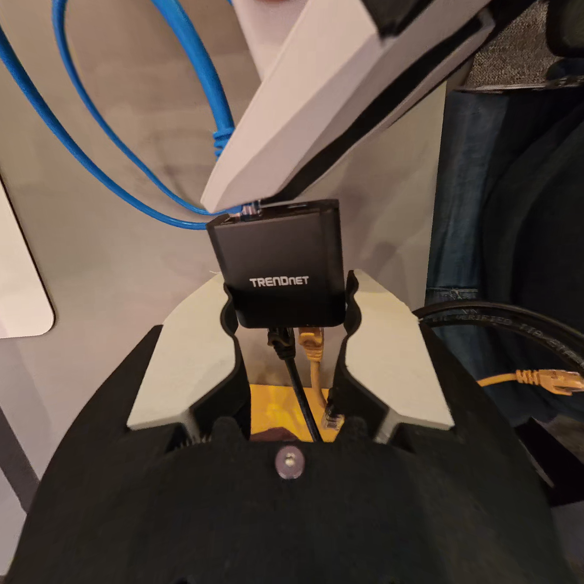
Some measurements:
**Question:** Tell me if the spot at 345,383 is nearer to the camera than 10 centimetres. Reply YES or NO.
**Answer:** YES

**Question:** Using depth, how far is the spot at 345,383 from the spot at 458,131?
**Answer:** 34.0 centimetres

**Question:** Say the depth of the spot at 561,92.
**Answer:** The depth is 22.6 centimetres.

